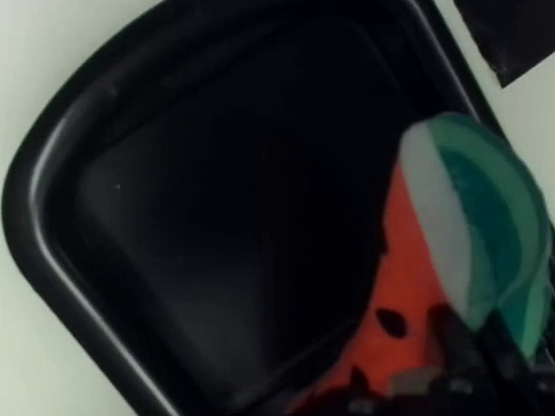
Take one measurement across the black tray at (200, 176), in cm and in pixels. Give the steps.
Physical size ≈ 15.0 cm
Edges: (70, 329), (442, 24)
Size in the image = √((442 − 70)² + (329 − 24)²) = 481 px
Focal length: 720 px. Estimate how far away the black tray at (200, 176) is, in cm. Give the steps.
Distance from the camera = focal length × physical size / size in the image = 720 × 15.0 / 481 = 22.5 cm
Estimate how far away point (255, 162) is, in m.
0.25
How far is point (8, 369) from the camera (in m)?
0.25
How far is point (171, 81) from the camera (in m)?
0.23
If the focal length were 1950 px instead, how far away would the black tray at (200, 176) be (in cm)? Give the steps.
Distance from the camera = focal length × physical size / size in the image = 1950 × 15.0 / 481 = 60.8 cm
